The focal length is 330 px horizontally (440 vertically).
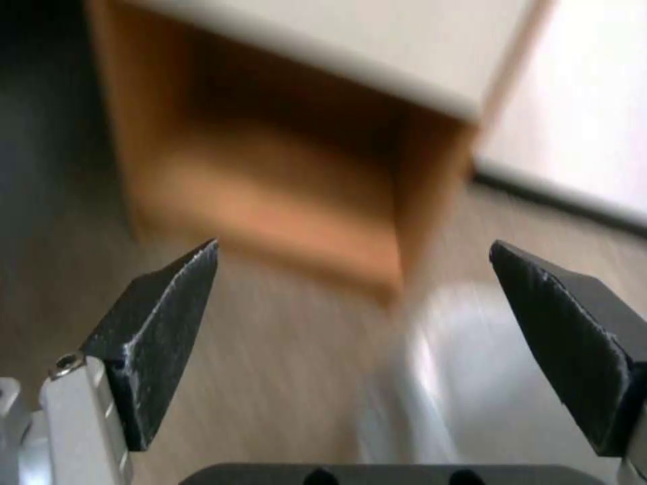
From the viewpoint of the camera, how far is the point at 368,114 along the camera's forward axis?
621 millimetres

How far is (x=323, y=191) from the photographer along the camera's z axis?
20.02 inches

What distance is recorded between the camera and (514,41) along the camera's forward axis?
10.81 inches

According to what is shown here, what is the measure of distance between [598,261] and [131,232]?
3.017 ft

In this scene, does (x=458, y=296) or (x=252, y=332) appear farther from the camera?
(x=458, y=296)

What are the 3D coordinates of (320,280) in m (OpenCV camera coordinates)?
(-0.005, 0.044, 0.488)

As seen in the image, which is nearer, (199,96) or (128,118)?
(128,118)

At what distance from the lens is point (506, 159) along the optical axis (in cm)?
71.3

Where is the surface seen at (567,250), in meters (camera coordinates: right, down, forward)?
(0.534, 0.015, 0.709)

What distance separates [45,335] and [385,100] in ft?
1.862

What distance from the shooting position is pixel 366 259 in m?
0.464

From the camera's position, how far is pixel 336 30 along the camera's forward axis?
28.3 centimetres

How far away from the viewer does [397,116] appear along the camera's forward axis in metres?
0.607

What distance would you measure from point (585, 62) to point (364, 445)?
25.14 inches

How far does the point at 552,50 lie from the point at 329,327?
1.802 ft

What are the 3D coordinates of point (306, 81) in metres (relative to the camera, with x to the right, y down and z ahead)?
(-0.032, -0.220, 0.601)

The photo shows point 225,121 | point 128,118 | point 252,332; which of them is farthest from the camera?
point 225,121

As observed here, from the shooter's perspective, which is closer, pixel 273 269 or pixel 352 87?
pixel 273 269

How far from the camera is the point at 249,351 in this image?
1.399ft

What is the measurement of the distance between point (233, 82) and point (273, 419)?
44.4 centimetres

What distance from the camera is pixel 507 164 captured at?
72.1 cm

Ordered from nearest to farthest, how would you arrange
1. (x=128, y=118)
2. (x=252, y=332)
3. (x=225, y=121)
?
1. (x=128, y=118)
2. (x=252, y=332)
3. (x=225, y=121)

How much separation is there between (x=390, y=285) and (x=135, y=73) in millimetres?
377
